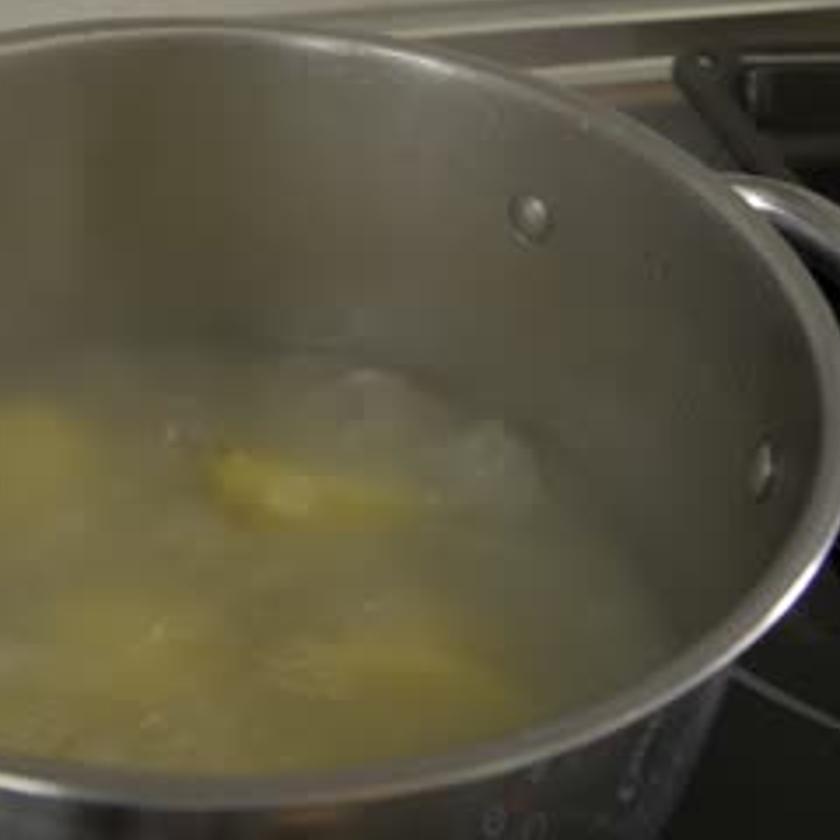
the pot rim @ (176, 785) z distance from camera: 41 cm
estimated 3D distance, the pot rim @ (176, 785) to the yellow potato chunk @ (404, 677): 15 cm
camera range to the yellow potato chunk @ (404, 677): 54 cm
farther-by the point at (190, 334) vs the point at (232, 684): 10 cm
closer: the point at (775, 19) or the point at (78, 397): the point at (78, 397)
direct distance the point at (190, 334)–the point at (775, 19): 22 cm
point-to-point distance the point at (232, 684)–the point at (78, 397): 12 cm
